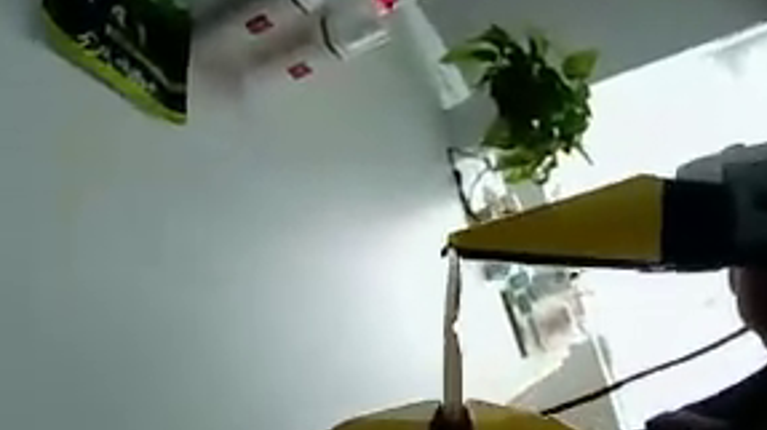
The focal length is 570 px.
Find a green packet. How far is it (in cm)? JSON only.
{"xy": [113, 4], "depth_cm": 26.7}
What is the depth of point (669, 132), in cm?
274.6
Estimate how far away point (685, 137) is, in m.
2.724
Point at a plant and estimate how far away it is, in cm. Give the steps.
Pixel: (541, 97)
Opposite edges: (506, 177), (522, 44)
Size in pixels = sqrt((522 - 506)**2 + (177 - 44)**2) = 134 px
Real size ~ 32.6 cm
Distance = focal length * real size / size in pixels = 570 * 32.6 / 134 = 138.7 cm
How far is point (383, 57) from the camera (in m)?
0.905
